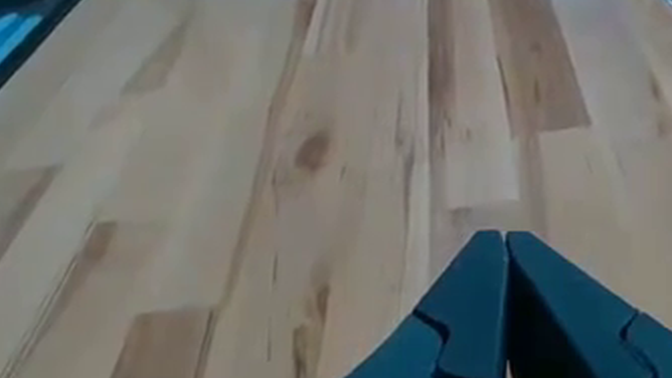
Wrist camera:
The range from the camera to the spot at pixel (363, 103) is 38.7 cm.
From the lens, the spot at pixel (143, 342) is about 29.4 cm away.
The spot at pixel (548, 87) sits 35.5 cm from the camera.
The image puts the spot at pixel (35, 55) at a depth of 53.7 cm.
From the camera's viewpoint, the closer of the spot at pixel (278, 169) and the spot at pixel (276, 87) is the spot at pixel (278, 169).
